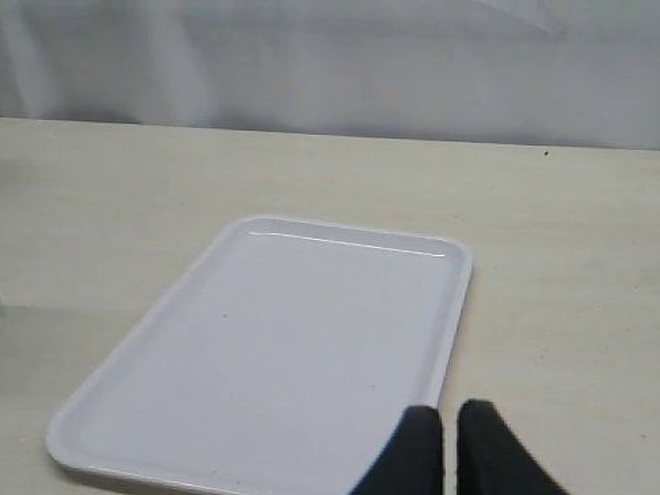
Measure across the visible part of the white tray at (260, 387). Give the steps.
Physical size ≈ 19.6 cm
Edge pixels: (132, 332), (441, 386)
Size in pixels = √((441 − 132)² + (386 − 332)²) = 314 px
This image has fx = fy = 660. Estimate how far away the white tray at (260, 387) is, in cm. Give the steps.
Depth = focal length × physical size ÷ size in pixels = 660 × 19.6 ÷ 314 = 41.2 cm
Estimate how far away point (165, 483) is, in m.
0.33
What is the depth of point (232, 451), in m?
0.35
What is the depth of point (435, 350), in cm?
41.9
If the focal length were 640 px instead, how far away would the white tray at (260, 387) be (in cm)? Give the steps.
Depth = focal length × physical size ÷ size in pixels = 640 × 19.6 ÷ 314 = 39.9 cm
